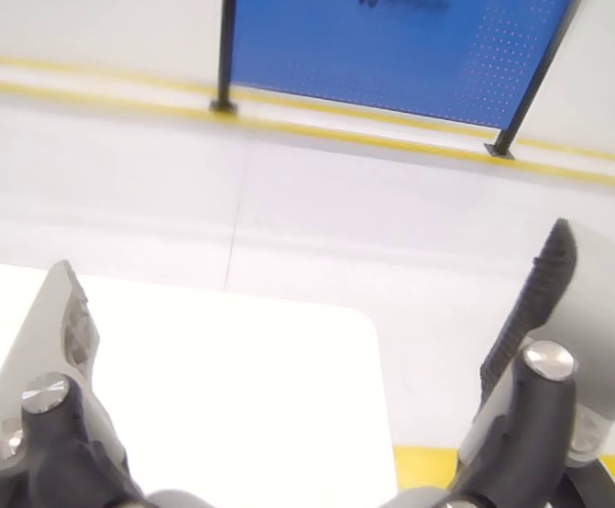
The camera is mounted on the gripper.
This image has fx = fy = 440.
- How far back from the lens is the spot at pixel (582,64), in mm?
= 1976
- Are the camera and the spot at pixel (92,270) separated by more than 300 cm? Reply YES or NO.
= NO
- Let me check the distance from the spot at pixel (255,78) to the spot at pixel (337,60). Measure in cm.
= 39.5
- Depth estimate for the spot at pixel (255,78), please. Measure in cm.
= 205.1
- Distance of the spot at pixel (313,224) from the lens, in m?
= 1.585
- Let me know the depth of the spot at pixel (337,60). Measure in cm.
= 198.6
